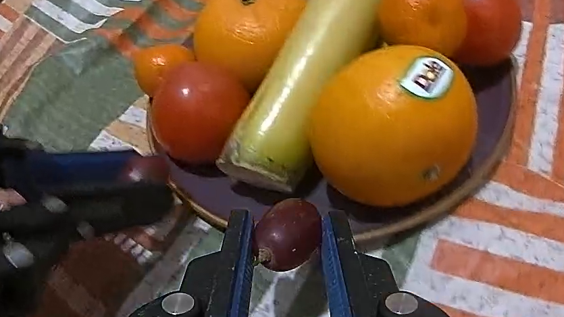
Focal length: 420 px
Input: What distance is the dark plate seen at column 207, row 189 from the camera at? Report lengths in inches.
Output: It's roughly 7.2 in from the lens.
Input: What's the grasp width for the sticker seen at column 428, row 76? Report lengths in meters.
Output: Somewhere near 0.014 m.
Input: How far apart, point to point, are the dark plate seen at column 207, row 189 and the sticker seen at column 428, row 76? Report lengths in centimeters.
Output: ~10.7 cm
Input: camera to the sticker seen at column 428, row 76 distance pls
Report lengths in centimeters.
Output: Maybe 12.5 cm.
